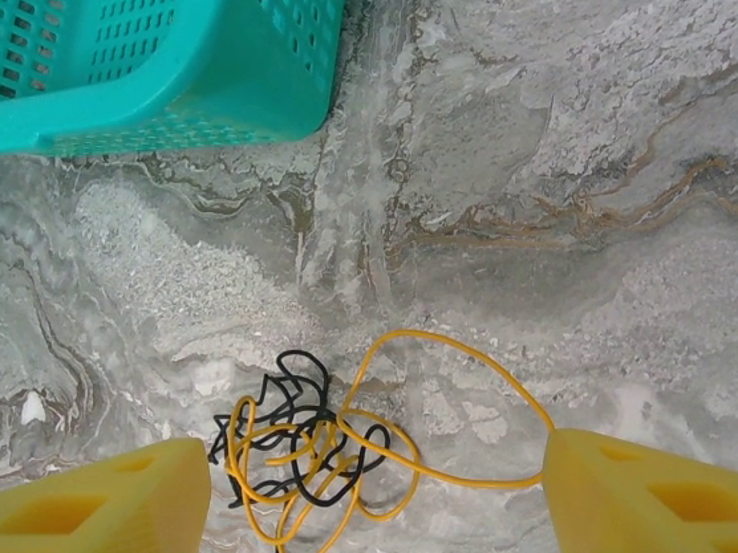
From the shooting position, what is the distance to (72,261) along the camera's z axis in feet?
0.967

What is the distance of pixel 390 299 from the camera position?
203 mm

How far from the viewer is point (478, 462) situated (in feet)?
0.587

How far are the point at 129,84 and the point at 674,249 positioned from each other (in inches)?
6.47

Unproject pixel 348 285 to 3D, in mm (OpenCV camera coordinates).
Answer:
(-8, 4, 212)

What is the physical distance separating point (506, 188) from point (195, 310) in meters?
0.153

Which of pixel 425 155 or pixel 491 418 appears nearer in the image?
pixel 491 418

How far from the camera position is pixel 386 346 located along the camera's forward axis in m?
0.200

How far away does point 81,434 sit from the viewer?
0.270 metres

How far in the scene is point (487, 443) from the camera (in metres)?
0.178

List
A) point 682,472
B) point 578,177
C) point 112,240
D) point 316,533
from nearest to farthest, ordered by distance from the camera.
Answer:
point 682,472 < point 578,177 < point 316,533 < point 112,240

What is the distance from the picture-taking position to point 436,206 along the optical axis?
0.200 m

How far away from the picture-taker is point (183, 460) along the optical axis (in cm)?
8.5

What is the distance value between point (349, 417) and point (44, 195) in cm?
24.8

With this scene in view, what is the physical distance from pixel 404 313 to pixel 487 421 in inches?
1.93

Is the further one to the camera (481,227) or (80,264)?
(80,264)

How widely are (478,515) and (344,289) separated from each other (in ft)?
0.314

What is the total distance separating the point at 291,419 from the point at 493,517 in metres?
0.084

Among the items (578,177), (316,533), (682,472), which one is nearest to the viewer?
(682,472)

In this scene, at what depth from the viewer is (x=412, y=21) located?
21.7 cm

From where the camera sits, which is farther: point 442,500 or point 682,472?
point 442,500

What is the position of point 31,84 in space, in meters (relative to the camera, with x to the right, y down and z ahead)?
(-0.200, -0.114, 0.300)

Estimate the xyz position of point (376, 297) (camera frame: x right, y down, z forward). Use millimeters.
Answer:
(3, 8, 205)
